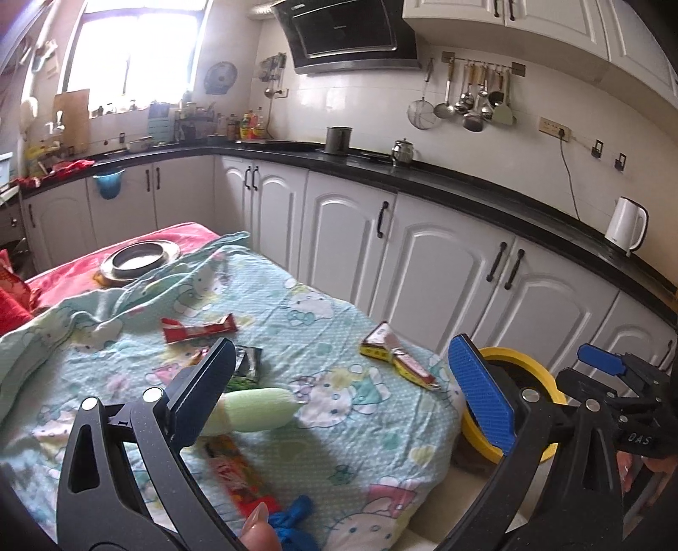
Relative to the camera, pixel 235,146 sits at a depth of 130.8 cm.
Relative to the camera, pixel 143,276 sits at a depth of 38.7 cm.
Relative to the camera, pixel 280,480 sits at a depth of 18.3 cm.
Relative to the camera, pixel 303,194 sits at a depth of 105.2 cm.
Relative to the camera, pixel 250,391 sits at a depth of 19.5 cm.
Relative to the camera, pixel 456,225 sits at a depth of 71.1 cm.
